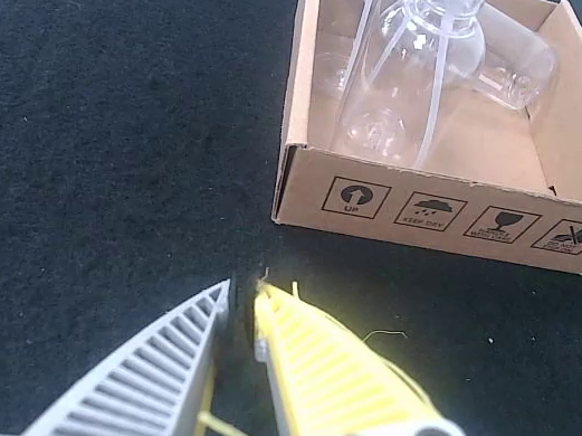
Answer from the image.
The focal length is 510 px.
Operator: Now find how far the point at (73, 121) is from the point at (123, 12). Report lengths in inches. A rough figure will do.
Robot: approximately 3 inches
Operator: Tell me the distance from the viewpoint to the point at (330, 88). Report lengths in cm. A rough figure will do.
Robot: approximately 28 centimetres
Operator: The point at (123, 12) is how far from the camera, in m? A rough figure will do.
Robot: approximately 0.28 metres
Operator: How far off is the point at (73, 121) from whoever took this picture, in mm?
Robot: approximately 238 millimetres
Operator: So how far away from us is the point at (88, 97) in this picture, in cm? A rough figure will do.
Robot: approximately 25 centimetres
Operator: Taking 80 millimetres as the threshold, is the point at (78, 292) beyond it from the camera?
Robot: yes
